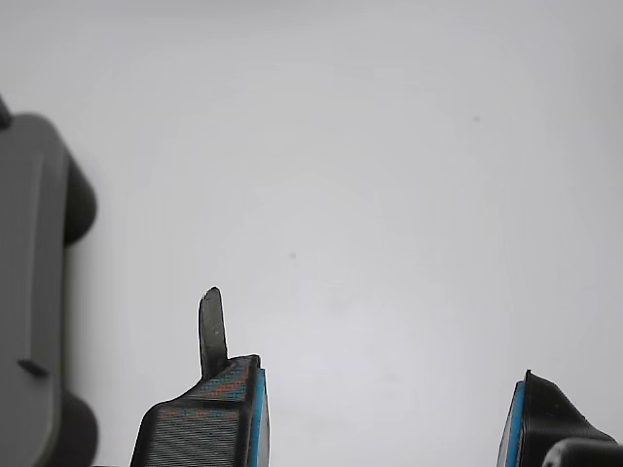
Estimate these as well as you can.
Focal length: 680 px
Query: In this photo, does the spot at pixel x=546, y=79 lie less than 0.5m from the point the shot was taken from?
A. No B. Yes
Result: B. Yes
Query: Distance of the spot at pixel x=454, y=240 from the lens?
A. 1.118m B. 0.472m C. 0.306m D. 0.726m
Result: C. 0.306m
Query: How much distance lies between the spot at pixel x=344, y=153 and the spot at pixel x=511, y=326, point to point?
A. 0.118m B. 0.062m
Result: A. 0.118m
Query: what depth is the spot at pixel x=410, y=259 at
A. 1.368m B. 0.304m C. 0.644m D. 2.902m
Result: B. 0.304m
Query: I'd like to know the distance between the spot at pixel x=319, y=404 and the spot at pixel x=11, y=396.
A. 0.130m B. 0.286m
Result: A. 0.130m
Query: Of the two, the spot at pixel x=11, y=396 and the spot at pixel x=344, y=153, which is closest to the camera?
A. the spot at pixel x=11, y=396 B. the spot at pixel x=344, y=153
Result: A. the spot at pixel x=11, y=396
